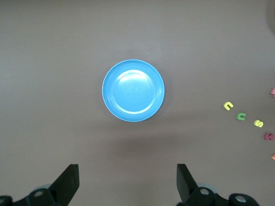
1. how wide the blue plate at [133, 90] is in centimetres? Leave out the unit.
19.8
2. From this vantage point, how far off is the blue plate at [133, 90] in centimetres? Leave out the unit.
54.2
